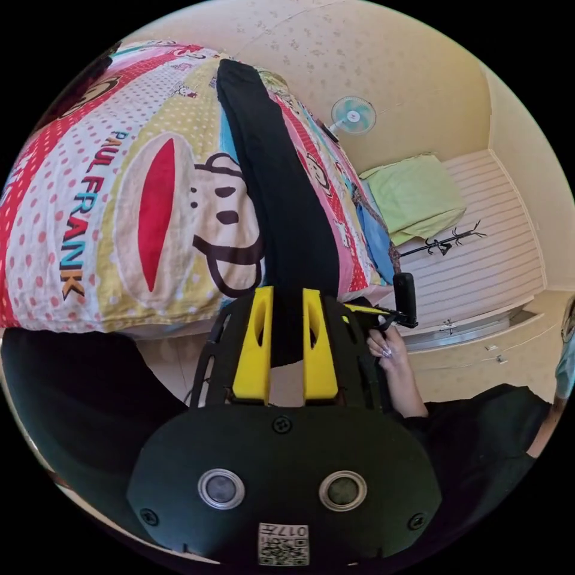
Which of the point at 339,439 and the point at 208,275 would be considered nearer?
the point at 339,439

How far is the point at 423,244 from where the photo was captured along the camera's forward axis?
1.917m

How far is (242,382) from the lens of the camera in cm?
6.5

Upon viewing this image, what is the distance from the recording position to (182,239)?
13.0 cm

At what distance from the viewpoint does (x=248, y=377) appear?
67 millimetres

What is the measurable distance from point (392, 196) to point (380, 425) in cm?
259.1

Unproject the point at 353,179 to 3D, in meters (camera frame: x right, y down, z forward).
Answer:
(0.446, -0.817, 0.994)

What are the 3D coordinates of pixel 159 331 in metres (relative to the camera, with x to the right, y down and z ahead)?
(-0.167, 0.046, 0.172)

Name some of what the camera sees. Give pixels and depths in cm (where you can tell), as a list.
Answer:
- green cloth (416, 197): 163.2 cm
- patterned bedspread (150, 209): 10.7 cm
- wall fan (353, 117)

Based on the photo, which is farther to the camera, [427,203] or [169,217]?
[427,203]

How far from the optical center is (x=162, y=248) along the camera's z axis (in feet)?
0.382

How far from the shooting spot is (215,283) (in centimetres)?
15.9

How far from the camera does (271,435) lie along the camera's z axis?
0.043 m

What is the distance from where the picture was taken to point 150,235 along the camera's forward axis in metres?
0.107

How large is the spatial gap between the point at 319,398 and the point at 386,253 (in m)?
0.917

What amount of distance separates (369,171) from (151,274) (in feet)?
9.148

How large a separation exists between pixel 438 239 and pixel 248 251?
2786 millimetres

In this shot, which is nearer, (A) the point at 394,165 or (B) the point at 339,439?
(B) the point at 339,439
